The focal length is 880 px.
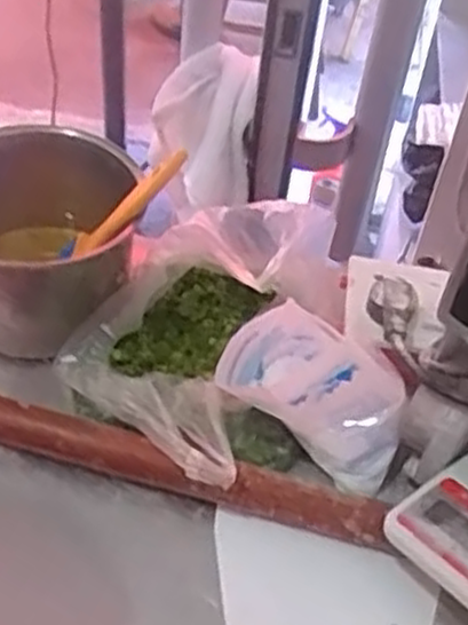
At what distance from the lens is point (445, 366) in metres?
0.55

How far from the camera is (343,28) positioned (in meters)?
2.75

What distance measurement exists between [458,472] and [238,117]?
0.45 metres

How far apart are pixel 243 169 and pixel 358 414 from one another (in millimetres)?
381

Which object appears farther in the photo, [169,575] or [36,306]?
[36,306]

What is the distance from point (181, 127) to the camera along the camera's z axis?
89.9cm

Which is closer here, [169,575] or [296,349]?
[169,575]

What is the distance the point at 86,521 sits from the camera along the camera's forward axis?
58.1 cm

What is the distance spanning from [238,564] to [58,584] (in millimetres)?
114

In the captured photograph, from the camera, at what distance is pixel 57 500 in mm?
590

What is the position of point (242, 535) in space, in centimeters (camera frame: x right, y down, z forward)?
(0.5, 14.8, 57.9)

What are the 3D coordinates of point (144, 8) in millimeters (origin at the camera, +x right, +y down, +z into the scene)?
(-259, -885, 2567)

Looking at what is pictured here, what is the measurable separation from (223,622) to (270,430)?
134mm

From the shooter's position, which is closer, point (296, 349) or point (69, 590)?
point (69, 590)

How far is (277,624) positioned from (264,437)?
127 millimetres

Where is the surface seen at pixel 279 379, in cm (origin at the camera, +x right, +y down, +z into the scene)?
(3.3, 4.8, 62.3)

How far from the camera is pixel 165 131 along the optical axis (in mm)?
889

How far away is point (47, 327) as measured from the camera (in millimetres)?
636

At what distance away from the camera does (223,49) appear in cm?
92.8

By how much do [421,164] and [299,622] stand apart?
1.01 metres

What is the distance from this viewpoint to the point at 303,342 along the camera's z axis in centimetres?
61.4
